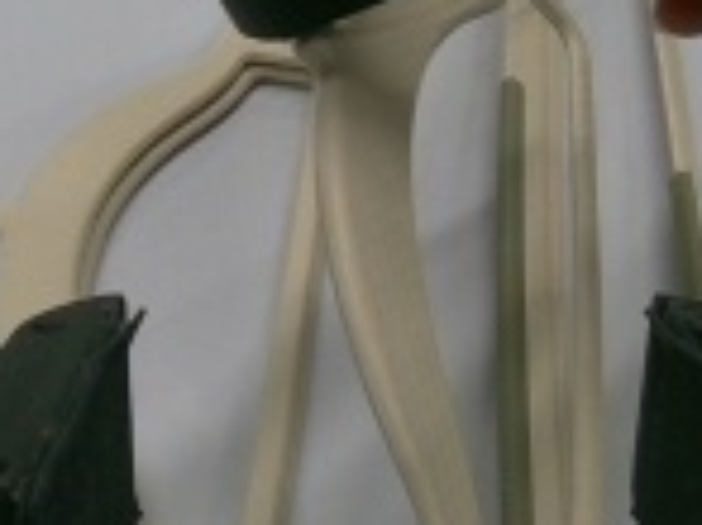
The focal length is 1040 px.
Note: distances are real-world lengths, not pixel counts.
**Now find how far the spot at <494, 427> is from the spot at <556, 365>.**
Approximately 2.2 centimetres

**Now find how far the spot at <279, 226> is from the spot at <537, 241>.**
Approximately 6.2 centimetres

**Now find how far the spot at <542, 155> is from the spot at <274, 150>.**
Approximately 7.0 centimetres

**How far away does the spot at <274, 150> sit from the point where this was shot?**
Approximately 27.0 centimetres

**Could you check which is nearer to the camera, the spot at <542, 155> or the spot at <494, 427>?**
The spot at <494, 427>

